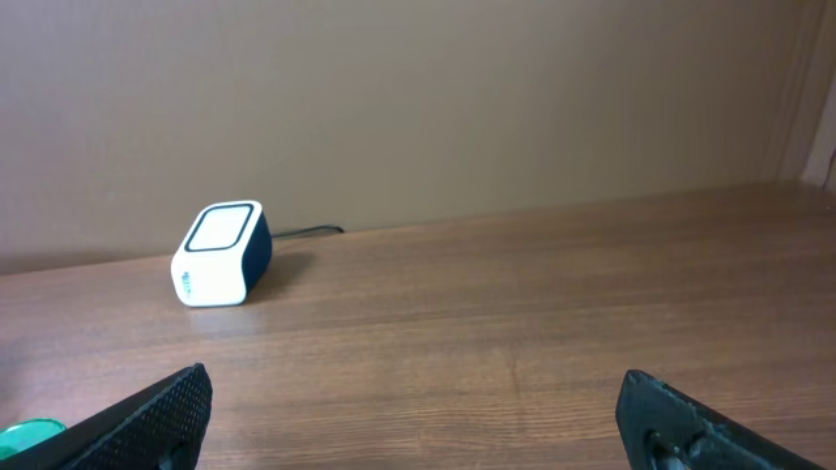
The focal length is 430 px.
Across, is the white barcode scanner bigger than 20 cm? no
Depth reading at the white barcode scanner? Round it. 48 cm
